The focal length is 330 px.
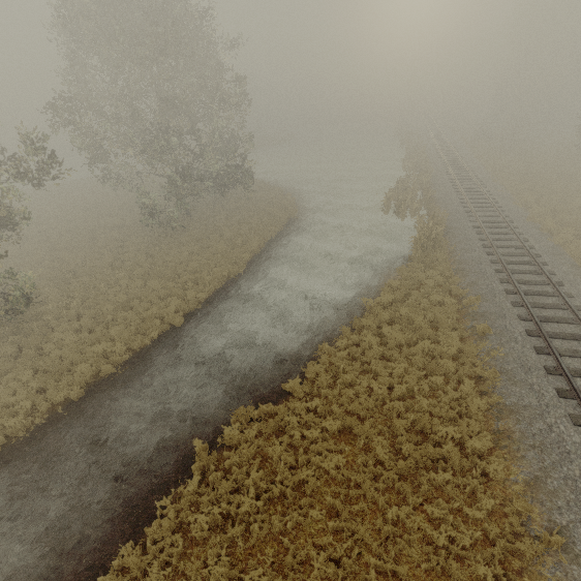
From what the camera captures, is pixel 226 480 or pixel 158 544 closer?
pixel 158 544

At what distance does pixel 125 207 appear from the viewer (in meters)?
33.3

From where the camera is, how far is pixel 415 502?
8.51 m

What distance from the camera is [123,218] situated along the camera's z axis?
30.1 meters

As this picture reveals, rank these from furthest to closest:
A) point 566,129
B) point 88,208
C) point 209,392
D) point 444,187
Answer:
point 566,129 → point 88,208 → point 444,187 → point 209,392

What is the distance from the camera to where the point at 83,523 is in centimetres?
868

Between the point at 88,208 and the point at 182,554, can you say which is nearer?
the point at 182,554

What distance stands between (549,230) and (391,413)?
18.0 meters

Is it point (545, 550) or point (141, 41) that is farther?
point (141, 41)

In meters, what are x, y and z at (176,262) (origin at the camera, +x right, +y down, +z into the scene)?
(-7.65, -1.87, 21.87)

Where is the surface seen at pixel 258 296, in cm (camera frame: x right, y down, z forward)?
(-177, 33, 1820)

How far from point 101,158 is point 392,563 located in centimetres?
2898

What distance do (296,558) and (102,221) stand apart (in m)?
32.7

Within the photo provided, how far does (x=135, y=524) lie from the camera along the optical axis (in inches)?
336

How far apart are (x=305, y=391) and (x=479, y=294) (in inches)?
377

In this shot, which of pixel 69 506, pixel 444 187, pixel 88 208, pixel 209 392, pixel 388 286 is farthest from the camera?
pixel 88 208

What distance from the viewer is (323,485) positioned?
911 centimetres

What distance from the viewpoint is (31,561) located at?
7.98m

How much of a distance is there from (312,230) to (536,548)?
2163 centimetres
